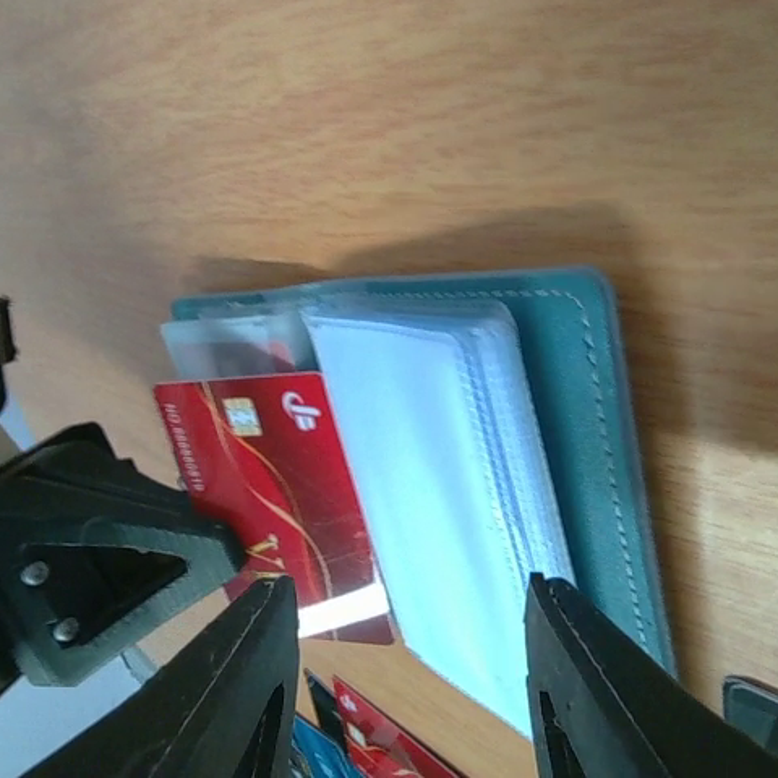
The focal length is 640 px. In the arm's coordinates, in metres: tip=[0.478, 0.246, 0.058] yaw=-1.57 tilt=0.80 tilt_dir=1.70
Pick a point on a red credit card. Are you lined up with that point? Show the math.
Red credit card: pixel (255, 441)
Going straight down, the gripper lands at: (520, 522)
Offset right in the picture ≈ -0.079 m
Offset up in the picture ≈ -0.021 m, after correcting for the viewing angle (in raw pixels, the point is above the landing spot)
Picture right, in the arm's axes = (cos(yaw), sin(yaw)) = (cos(-1.57), sin(-1.57)) = (0.001, -1.000)
Picture up, in the arm's axes = (-sin(yaw), cos(yaw)) = (1.000, 0.001)
Move = offset right * picture right + offset up * picture up = -0.079 * (0.001, -1.000) + (-0.021) * (1.000, 0.001) = (-0.021, 0.079) m
Goal = tip + move = (0.478, 0.246) + (-0.021, 0.079) = (0.457, 0.325) m
Distance to move = sqrt((-0.021)^2 + 0.079^2) = 0.082 m
Lined up (within 0.02 m)? 0.082 >= 0.02, so no
